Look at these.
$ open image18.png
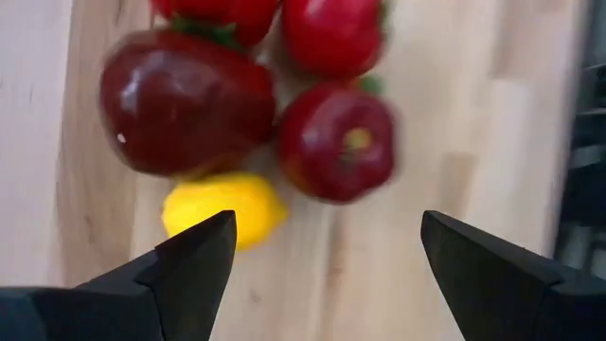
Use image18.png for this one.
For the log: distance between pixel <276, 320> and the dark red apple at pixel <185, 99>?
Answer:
About 17.2 centimetres
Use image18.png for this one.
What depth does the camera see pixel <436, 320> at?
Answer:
About 26.9 centimetres
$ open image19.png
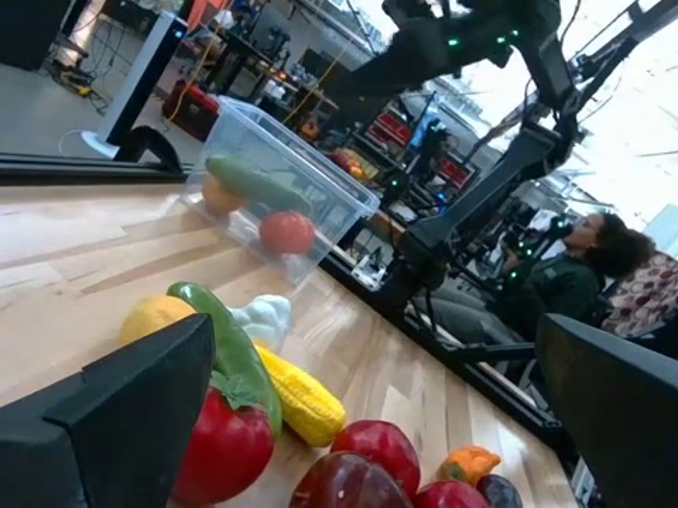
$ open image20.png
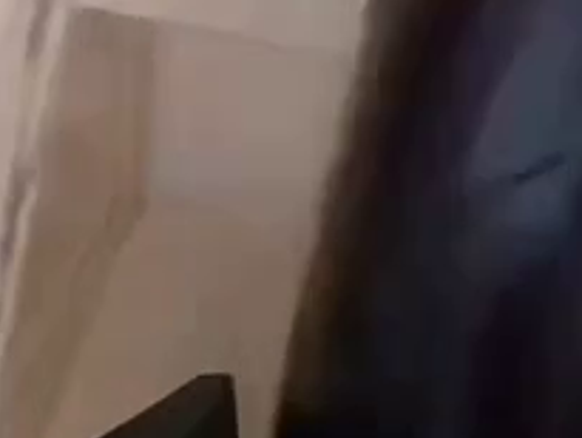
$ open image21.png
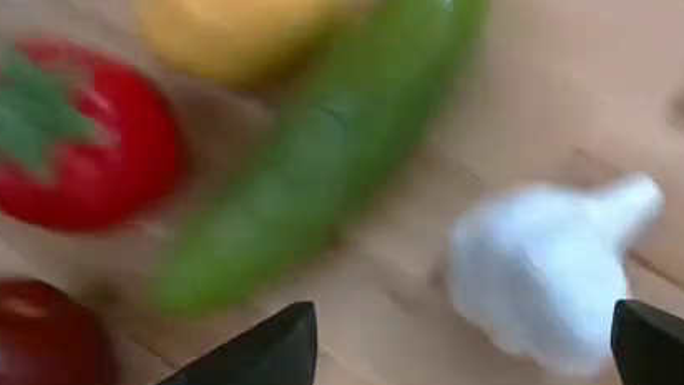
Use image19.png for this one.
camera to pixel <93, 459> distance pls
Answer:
About 6.3 centimetres
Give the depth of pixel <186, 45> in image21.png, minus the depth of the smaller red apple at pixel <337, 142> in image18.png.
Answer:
4.7 centimetres
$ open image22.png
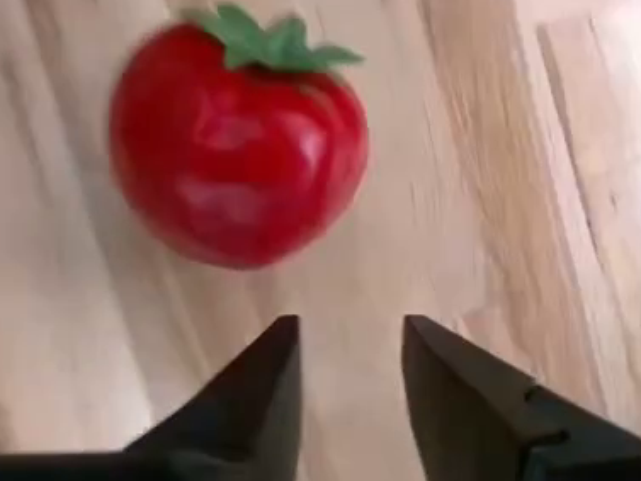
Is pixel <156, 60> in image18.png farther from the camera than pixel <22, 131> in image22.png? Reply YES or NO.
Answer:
NO
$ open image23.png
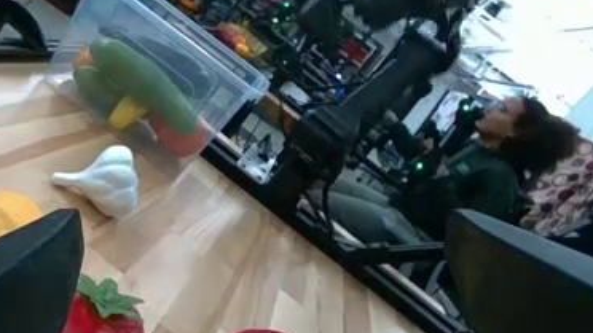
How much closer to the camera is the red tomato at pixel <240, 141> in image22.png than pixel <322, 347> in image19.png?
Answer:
41.3 centimetres
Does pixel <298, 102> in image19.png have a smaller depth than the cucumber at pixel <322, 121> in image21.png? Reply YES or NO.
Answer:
NO
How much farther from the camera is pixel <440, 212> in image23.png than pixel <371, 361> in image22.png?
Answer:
183.7 centimetres
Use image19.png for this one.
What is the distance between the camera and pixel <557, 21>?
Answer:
About 54.2 centimetres
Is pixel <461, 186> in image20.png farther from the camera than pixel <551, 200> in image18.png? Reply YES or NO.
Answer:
NO
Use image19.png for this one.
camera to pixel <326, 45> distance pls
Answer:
About 470.5 centimetres
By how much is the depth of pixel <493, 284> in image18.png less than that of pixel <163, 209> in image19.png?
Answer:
50.6 centimetres
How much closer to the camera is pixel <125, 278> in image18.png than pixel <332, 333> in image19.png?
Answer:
53.5 centimetres
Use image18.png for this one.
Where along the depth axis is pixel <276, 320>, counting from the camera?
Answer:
About 22.6 centimetres
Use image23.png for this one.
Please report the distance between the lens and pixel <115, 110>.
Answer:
About 60.2 centimetres
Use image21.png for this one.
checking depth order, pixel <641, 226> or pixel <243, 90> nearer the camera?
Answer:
Pixel <641, 226>
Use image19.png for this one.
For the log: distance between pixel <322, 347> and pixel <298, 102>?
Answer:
About 456.8 centimetres
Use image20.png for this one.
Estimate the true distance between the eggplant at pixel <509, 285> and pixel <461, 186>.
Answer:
About 1.2 centimetres
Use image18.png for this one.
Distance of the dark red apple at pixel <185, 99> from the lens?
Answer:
About 13.2 centimetres
